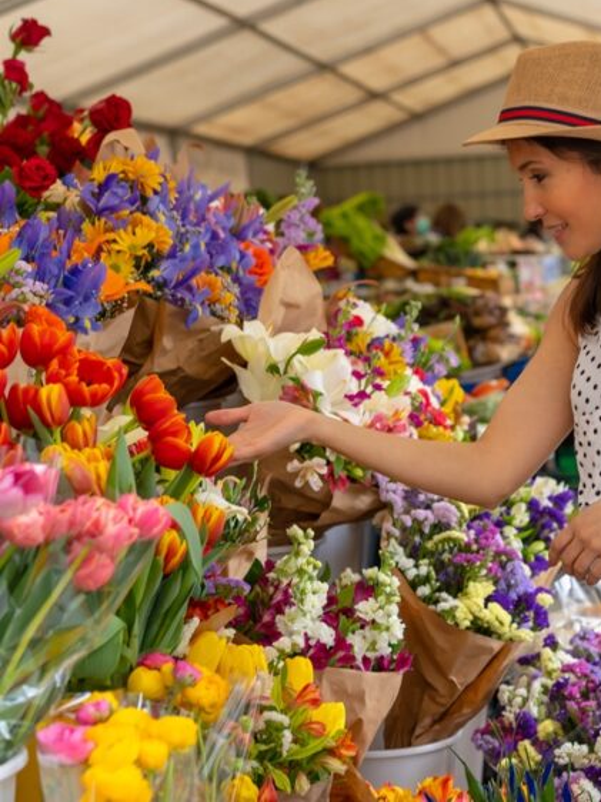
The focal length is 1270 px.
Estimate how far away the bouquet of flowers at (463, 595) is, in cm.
171.7
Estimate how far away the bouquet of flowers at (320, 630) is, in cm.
134.2
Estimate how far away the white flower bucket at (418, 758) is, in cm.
164.3
